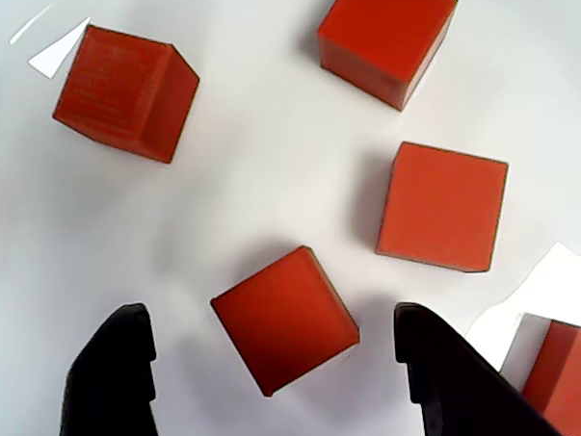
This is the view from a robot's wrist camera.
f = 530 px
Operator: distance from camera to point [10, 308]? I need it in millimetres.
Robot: Looks like 111mm.
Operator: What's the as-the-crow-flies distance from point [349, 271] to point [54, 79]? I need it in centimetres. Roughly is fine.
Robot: Around 9cm.
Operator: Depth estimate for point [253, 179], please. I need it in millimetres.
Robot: Roughly 110mm.
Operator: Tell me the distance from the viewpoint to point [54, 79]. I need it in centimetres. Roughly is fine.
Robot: About 12cm.
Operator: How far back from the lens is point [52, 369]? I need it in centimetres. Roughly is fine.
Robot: It's roughly 11cm from the lens.
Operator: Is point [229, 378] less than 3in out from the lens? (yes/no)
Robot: no
